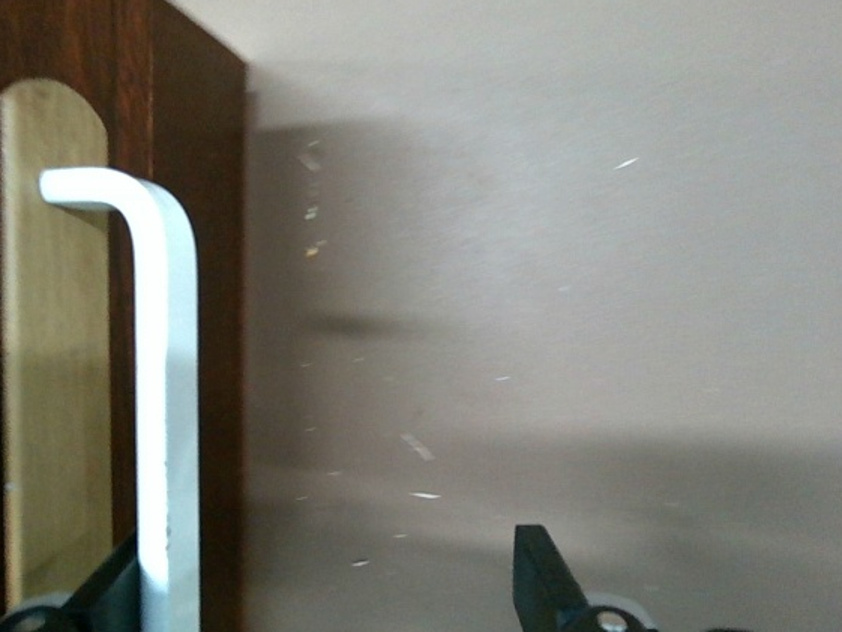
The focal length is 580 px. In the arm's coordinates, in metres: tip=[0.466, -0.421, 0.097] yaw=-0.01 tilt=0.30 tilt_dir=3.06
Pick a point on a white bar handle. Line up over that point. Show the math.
White bar handle: at (162, 240)
Where the gripper would land: (424, 452)
Error right in the image ≈ -0.020 m
Error up in the image ≈ 0.084 m
Image right, in the arm's axes = (cos(yaw), sin(yaw)) = (cos(-0.01), sin(-0.01)) = (1.000, -0.010)
Image up, in the arm's axes = (-sin(yaw), cos(yaw)) = (0.010, 1.000)
Move = error right × image right + error up × image up = -0.020 × (1.000, -0.010) + 0.084 × (0.010, 1.000) = (-0.019, 0.084) m
New position = tip + move = (0.466, -0.421) + (-0.019, 0.084) = (0.447, -0.337) m
Length of the move = √((-0.019)² + 0.084²) = 0.086 m
Lined up before the move (within 0.02 m)? 0.086 ≥ 0.02, so no
